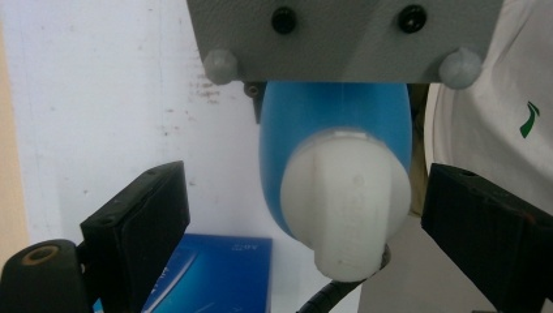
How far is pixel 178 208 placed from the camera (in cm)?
9.2

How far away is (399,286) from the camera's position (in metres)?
1.16

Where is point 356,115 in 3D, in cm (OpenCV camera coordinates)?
(2.0, -1.0, 7.0)

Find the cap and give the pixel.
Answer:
[346, 201]

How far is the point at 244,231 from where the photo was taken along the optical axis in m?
0.41

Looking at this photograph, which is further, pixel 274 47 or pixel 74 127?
pixel 74 127

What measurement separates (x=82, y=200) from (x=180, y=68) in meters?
0.24

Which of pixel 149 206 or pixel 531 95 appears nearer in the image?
pixel 149 206

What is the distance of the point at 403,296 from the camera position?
3.845ft

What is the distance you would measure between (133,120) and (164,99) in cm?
5.3

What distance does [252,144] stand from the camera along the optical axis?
382 mm

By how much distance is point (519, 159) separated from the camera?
0.36 m

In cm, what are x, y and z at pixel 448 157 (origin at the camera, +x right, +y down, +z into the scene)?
(26.3, 0.0, 43.2)

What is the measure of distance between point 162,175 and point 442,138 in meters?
0.46

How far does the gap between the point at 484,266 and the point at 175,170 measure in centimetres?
9.2

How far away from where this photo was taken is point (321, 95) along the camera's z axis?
0.07 m

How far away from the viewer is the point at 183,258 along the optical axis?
345 mm

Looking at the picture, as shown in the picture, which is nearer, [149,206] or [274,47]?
[274,47]
